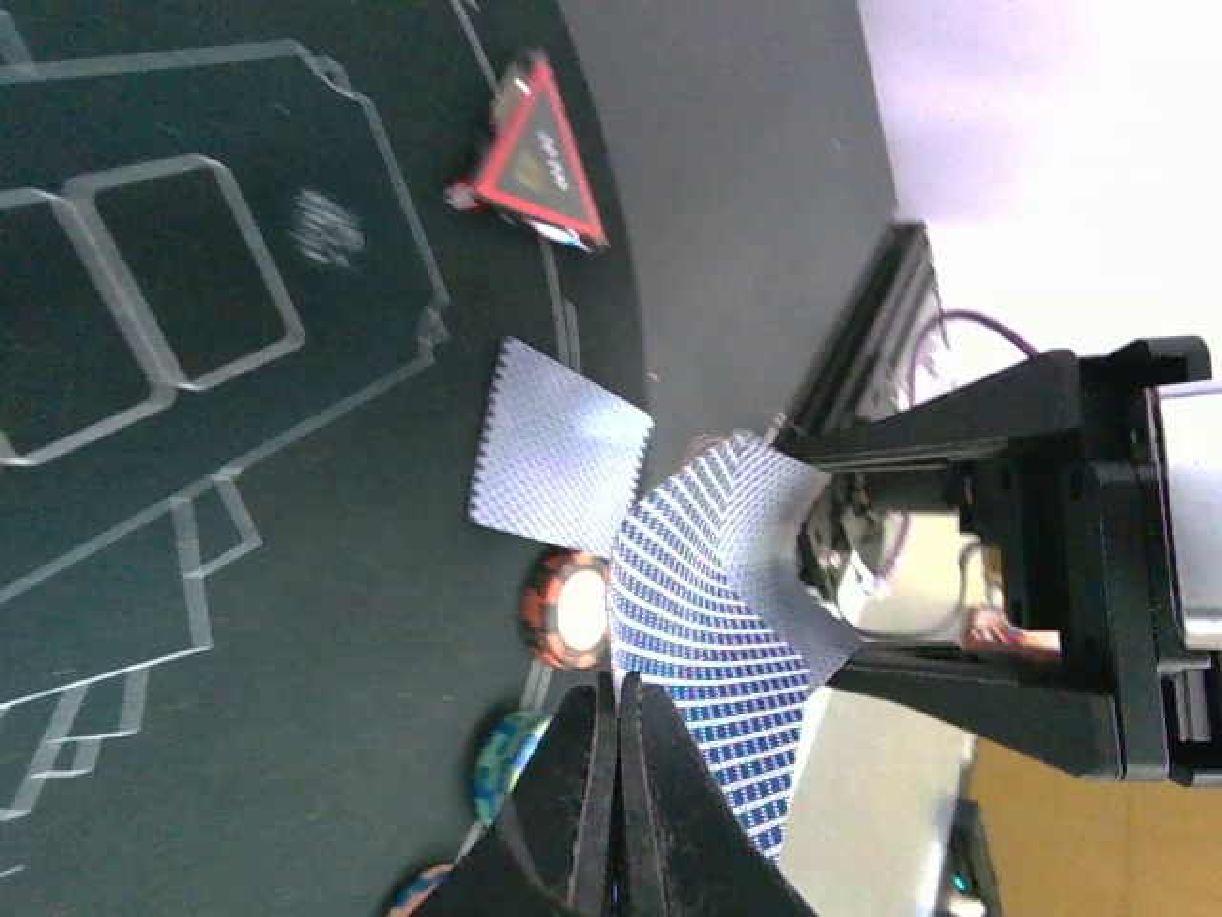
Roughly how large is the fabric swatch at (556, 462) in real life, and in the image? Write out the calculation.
Real size: about 6.2 cm
Opposite edges: (537, 539), (579, 372)
Size in the image = sqrt((579 - 537)^2 + (539 - 372)^2) = 172 px
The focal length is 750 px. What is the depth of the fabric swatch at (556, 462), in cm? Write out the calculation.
Depth = focal length * real size / size in the image = 750 * 6.2 / 172 = 27.0 cm
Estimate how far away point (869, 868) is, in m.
0.54
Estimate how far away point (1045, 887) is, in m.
2.67
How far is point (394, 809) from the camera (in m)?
0.21
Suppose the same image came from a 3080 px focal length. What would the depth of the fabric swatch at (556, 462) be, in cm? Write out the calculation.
Depth = focal length * real size / size in the image = 3080 * 6.2 / 172 = 111.0 cm
